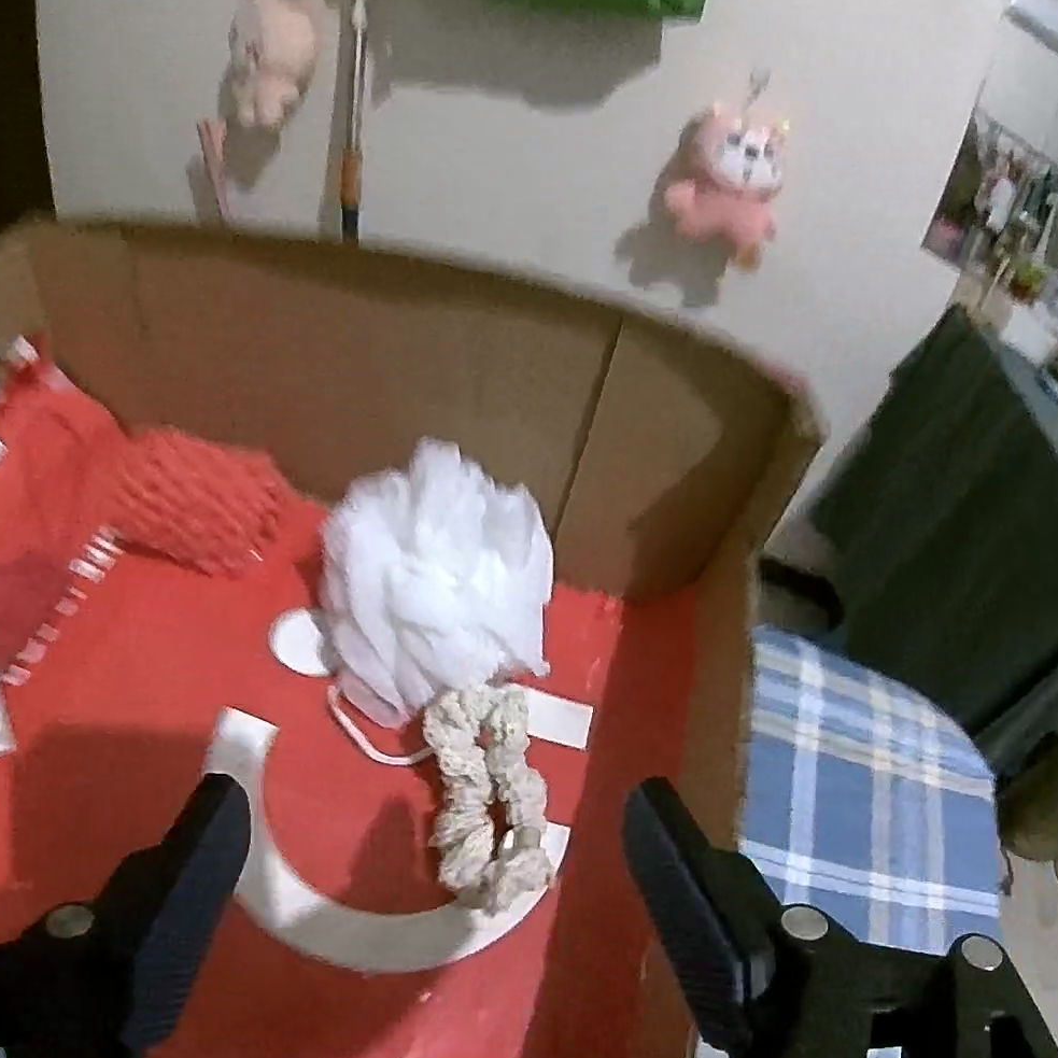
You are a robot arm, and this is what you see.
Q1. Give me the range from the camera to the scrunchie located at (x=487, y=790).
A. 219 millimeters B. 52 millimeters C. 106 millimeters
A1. A

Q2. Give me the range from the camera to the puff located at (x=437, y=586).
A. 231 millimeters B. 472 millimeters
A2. A

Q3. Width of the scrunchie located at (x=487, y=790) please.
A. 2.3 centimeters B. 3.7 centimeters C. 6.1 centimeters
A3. B

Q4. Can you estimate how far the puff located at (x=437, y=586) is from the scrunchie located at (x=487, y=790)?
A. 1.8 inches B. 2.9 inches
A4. B

